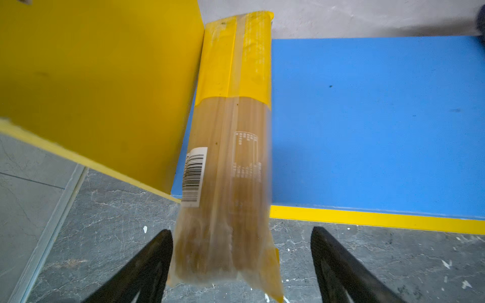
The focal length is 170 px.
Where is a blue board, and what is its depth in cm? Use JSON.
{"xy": [367, 118], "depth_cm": 16.9}
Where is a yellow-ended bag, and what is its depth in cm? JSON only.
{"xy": [228, 170], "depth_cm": 12.1}
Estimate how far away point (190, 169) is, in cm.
12.6
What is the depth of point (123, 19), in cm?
9.5
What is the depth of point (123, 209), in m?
0.292
